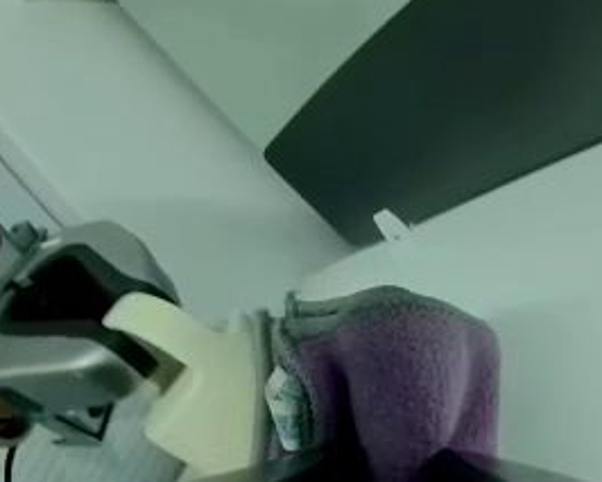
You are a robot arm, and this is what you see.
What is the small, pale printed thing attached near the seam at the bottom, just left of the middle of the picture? A fabric label or tag
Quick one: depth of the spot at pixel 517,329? About 0.224 metres from the camera.
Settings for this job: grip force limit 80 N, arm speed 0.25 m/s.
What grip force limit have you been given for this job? My grip force limit for this job is 80 N.
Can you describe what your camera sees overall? A fuzzy purple cloth with a greenish-grey edge and a small printed tag is bunched up at the bottom, next to a pale yellowish piece. On the left is a grey and black mechanical device, and behind everything are pale surfaces with a large dark panel at the upper right. The whole picture has a greenish tint and is a bit blurry.
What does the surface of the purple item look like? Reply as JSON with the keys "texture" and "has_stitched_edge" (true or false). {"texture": "fuzzy", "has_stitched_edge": true}
